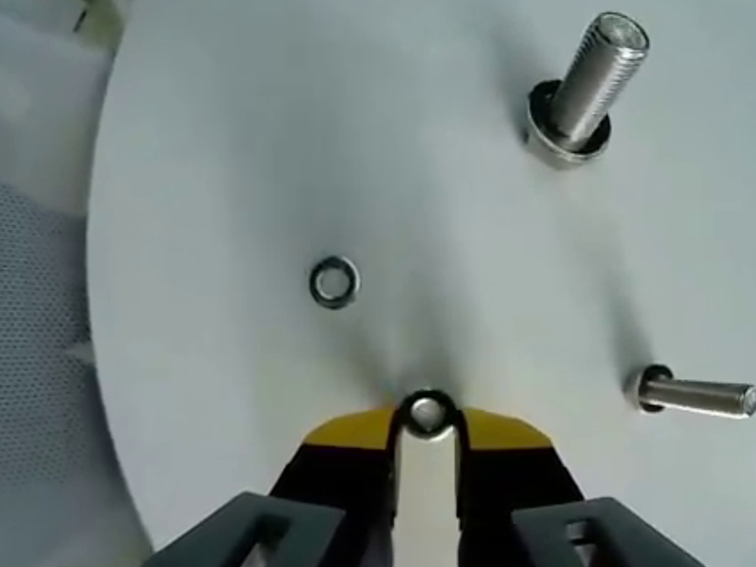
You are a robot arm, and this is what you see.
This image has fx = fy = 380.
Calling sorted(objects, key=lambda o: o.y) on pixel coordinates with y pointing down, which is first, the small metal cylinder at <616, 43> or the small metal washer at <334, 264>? the small metal cylinder
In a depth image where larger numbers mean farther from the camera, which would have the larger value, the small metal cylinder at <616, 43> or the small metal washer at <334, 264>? the small metal washer
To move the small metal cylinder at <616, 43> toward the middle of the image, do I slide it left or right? left
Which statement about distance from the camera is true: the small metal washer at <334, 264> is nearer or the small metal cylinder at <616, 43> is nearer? the small metal cylinder is nearer
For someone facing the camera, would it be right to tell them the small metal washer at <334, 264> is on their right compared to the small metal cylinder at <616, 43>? yes
